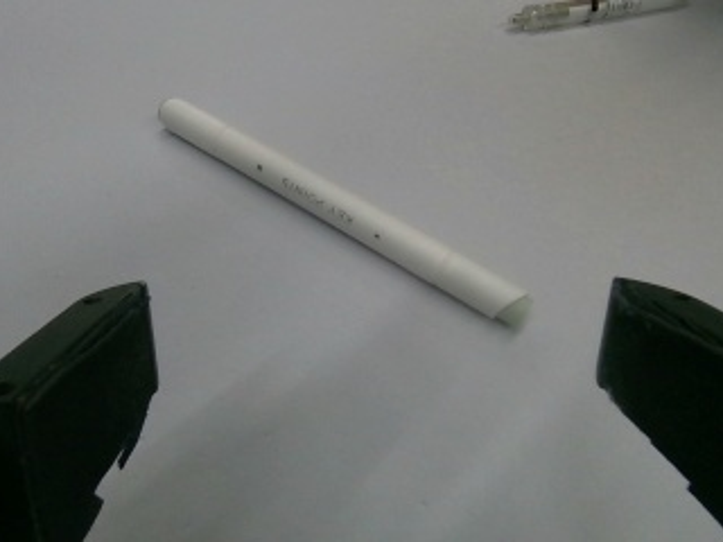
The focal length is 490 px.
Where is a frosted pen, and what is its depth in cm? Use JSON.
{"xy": [489, 294], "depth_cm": 14.9}
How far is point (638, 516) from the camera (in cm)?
12.5
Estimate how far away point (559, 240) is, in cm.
17.9
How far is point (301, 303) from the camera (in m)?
0.150
